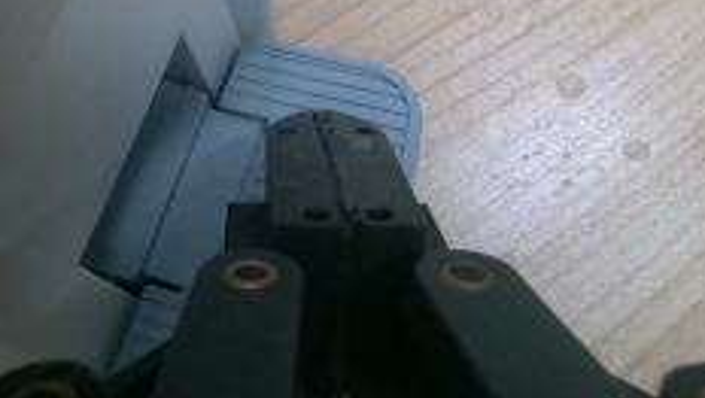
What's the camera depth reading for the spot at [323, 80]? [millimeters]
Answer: Roughly 123 mm.
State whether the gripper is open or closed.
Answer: The gripper is closed, with its two fingers pressed together.
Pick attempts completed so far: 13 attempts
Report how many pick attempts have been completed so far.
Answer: So far, 13 pick attempts have been completed.
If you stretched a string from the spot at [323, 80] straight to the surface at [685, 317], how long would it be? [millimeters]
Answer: Roughly 72 mm in a straight line.
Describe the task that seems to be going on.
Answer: The gripper is held over a blue-grey ridged part beside a pale surface, perhaps to interact with it, but the exact task isn't clear.
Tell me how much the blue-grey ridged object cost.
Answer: I can't tell what it cost from the photo.
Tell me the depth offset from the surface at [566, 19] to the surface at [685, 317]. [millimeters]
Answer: I'd say -21 mm.
